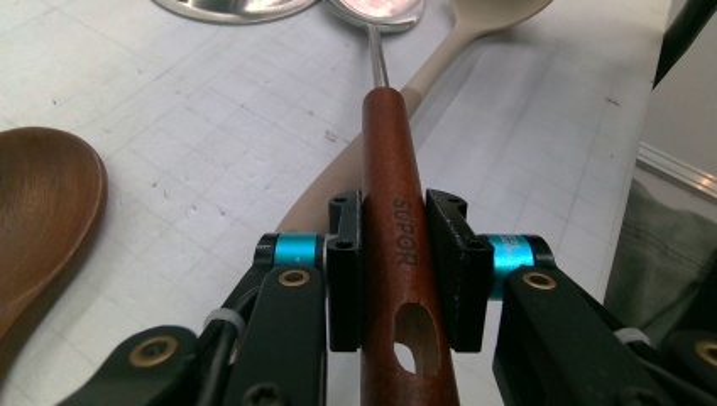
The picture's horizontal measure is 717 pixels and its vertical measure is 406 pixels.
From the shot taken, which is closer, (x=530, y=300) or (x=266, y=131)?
(x=530, y=300)

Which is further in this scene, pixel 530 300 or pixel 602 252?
pixel 602 252

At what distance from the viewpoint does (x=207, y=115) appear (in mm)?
212

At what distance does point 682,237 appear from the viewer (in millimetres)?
266

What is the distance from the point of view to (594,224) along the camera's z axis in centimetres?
20.0

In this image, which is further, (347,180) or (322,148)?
(322,148)

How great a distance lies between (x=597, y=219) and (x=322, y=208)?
0.15m

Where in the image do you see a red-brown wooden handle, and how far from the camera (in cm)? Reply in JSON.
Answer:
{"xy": [394, 246], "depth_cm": 8.2}

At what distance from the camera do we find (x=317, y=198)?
171 millimetres

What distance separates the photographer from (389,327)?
70mm

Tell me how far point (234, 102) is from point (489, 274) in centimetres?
19.6

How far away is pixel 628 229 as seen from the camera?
0.26 metres

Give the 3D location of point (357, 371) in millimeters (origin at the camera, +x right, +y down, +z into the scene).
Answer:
(0, 70, 150)

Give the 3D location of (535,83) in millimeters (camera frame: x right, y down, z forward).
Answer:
(126, -83, 258)

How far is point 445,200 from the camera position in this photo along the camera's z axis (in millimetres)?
89

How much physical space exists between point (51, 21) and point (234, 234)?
8.17 inches

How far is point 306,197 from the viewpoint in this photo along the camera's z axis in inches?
6.79

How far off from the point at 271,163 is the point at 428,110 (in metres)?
0.10
